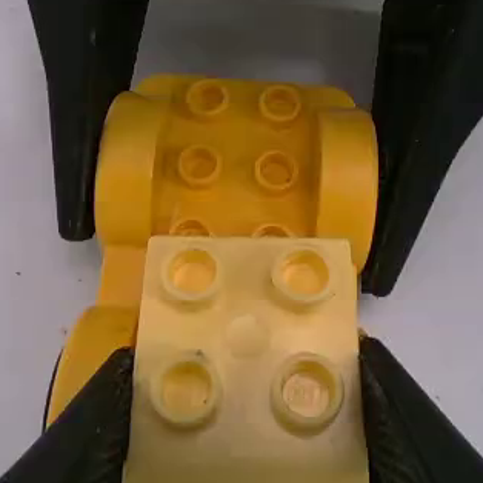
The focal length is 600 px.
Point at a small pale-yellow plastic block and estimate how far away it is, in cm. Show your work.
Location: (246, 405)
Opposite edges: (136, 379), (357, 379)
Size in the image = 357 - 136 = 221 px
True size ~ 3.1 cm
Distance = focal length * true size / size in the image = 600 * 3.1 / 221 = 8.4 cm
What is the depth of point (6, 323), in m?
0.133
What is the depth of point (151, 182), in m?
0.116
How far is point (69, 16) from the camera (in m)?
0.106
